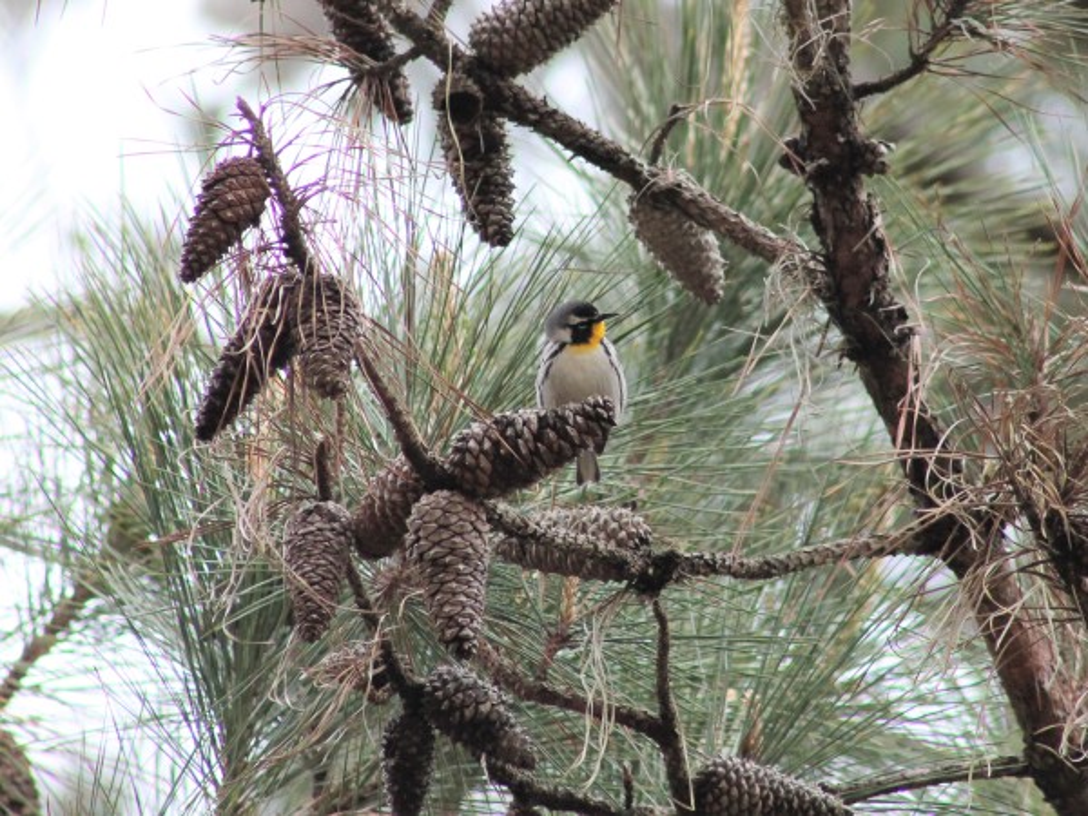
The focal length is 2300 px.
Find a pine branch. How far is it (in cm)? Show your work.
Location: (931, 777)
Edge pixels: (829, 791), (1027, 764)
Apparent size = √((1027 − 829)² + (791 − 764)²) = 200 px
Real size ≈ 11.9 cm
Depth = focal length × real size ÷ apparent size = 2300 × 11.9 ÷ 200 = 136.8 cm
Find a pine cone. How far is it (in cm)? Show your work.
Location: (526, 445)
Edge pixels: (450, 472), (615, 414)
Apparent size = √((615 − 450)² + (472 − 414)²) = 175 px
Real size ≈ 9.3 cm
Depth = focal length × real size ÷ apparent size = 2300 × 9.3 ÷ 175 = 122.2 cm
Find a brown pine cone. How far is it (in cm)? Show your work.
Location: (476, 158)
Edge pixels: (452, 75), (501, 245)
Apparent size = √((501 − 452)² + (245 − 75)²) = 177 px
Real size ≈ 10.4 cm
Depth = focal length × real size ÷ apparent size = 2300 × 10.4 ÷ 177 = 135.1 cm
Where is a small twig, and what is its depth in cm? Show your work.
Location: (670, 715)
Edge pixels: (655, 599), (680, 806)
Apparent size = √((680 − 655)² + (806 − 599)²) = 209 px
Real size ≈ 11.8 cm
Depth = focal length × real size ÷ apparent size = 2300 × 11.8 ÷ 209 = 129.9 cm
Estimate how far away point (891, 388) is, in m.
1.398
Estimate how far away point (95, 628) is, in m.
1.854
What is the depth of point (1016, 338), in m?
1.347
